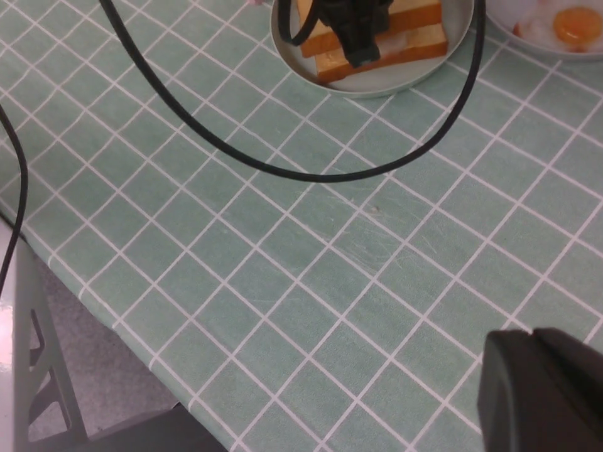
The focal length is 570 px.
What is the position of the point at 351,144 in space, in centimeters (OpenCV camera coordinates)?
(4.4, -7.2, 50.7)

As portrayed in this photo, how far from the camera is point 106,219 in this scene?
53.0 centimetres

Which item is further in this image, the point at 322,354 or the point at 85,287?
the point at 85,287

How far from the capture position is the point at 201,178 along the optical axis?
526 millimetres

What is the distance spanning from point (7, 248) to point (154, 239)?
147mm

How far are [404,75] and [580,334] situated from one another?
0.855ft

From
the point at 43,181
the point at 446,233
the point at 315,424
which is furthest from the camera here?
the point at 43,181

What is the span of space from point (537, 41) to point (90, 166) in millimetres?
426

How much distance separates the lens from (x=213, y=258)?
0.491 metres

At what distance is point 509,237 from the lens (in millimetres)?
446

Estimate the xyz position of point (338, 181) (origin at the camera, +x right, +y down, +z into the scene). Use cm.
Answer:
(3.2, -3.9, 49.4)

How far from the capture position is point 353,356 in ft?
1.422

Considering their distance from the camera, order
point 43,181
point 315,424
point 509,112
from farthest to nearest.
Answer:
point 43,181, point 509,112, point 315,424

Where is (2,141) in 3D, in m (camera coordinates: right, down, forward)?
(-0.310, -0.088, 0.594)

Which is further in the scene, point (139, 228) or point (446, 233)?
point (139, 228)

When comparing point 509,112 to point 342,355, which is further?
point 509,112

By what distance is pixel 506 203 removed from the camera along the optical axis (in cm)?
45.7

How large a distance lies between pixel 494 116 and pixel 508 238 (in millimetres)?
112

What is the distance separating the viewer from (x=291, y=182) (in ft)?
1.655

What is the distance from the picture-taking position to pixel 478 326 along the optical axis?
0.423m

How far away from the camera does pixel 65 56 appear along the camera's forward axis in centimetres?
62.6

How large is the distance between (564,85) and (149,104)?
38.4 cm

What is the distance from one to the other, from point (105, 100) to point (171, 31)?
0.102 meters
